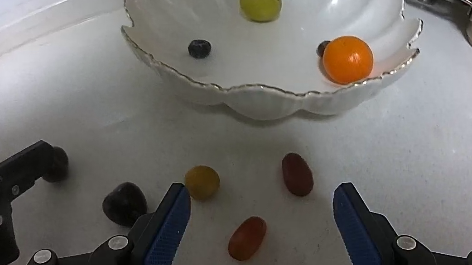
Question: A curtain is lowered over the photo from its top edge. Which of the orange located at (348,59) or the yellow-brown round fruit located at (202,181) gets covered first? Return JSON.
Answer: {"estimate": "the orange"}

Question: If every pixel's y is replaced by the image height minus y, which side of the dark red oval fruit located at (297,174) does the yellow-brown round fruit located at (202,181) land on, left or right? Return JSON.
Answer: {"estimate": "left"}

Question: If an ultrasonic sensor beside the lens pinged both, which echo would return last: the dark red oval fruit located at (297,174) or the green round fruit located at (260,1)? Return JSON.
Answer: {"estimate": "the green round fruit"}

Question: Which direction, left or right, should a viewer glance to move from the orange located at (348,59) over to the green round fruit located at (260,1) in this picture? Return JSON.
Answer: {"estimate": "left"}

